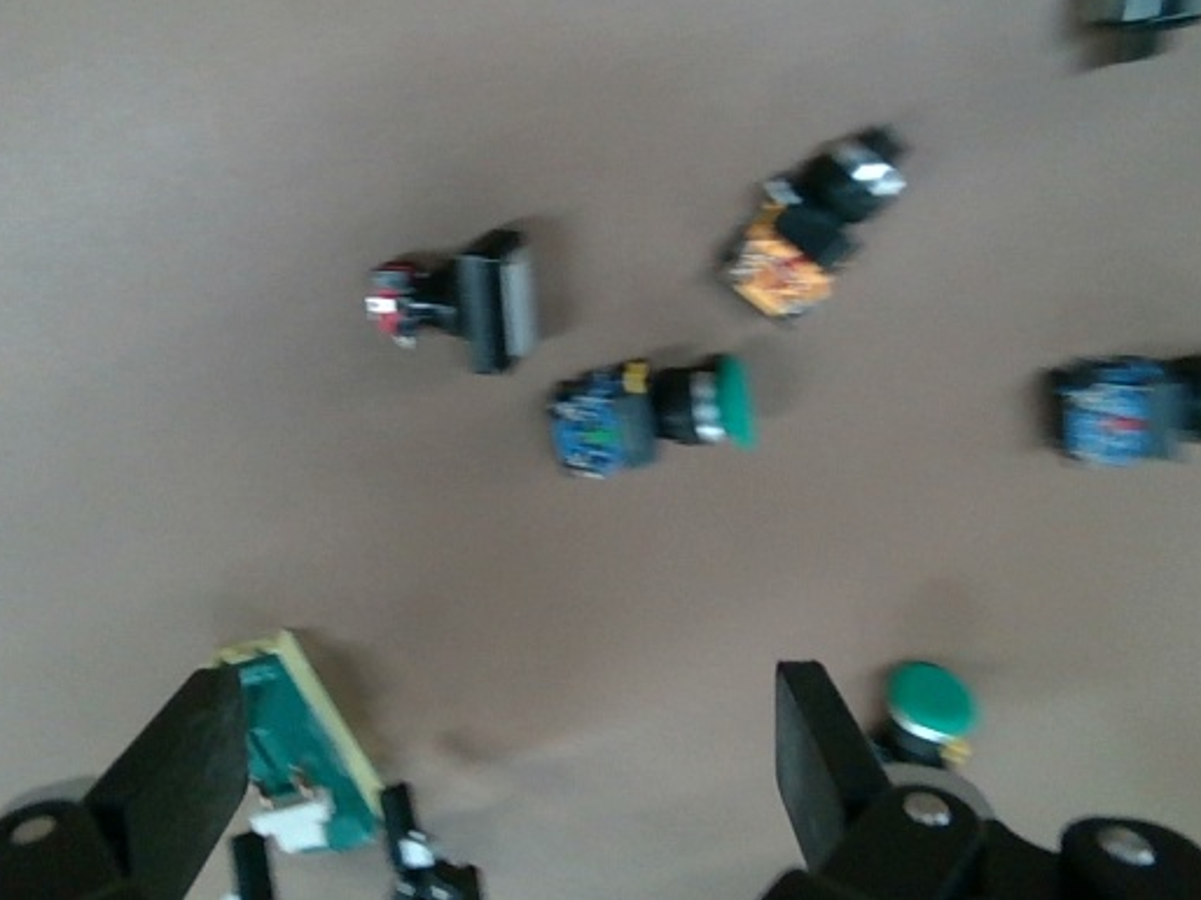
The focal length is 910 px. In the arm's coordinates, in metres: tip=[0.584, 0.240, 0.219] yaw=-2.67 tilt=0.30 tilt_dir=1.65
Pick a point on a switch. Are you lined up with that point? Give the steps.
Switch: at (302, 744)
Going straight down, the gripper lands at: (599, 290)
Error right in the picture ≈ -0.143 m
Error up in the picture ≈ -0.226 m
Picture right, in the arm's axes = (cos(yaw), sin(yaw)) = (cos(-2.67), sin(-2.67)) = (-0.891, -0.454)
Picture up, in the arm's axes = (-sin(yaw), cos(yaw)) = (0.454, -0.891)
Move = error right × picture right + error up × picture up = -0.143 × (-0.891, -0.454) + (-0.226) × (0.454, -0.891) = (0.025, 0.266) m
New position = tip + move = (0.584, 0.240) + (0.025, 0.266) = (0.609, 0.506) m
Length of the move = √(0.025² + 0.266²) = 0.267 m
Lined up (within 0.02 m)? 0.267 ≥ 0.02, so no
